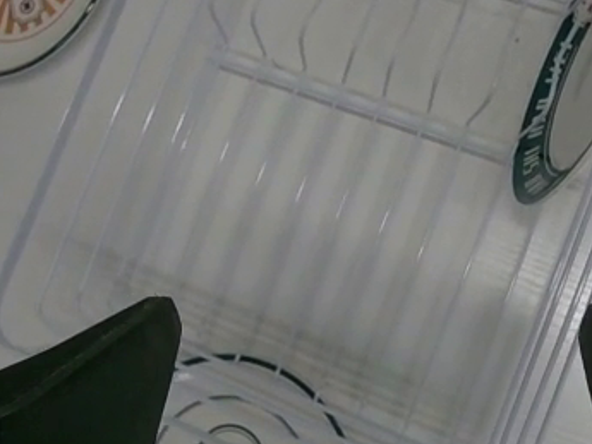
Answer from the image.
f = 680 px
**What is the direct line distance between the rack at (340, 196) and the surface at (525, 223)?
a. 191 mm b. 290 mm c. 126 mm**
c

**At what distance from the camera does the surface at (308, 288) appear?
a. 465 mm b. 1789 mm c. 912 mm**
a

**Estimate the camera's range to the surface at (124, 196).
a. 1077 mm b. 246 mm c. 515 mm d. 2255 mm**
c

**the depth at the surface at (537, 129)?
a. 4176 mm b. 1904 mm c. 868 mm d. 396 mm**
d

**What is the depth value of the rack at (340, 196)?
a. 755 mm b. 466 mm**
b

**How far from the camera would you say the surface at (328, 362) is?
a. 454 mm b. 245 mm**
a

**Next, the distance between the surface at (124, 196) and the surface at (308, 288).
a. 343 mm b. 156 mm c. 754 mm d. 1658 mm**
b

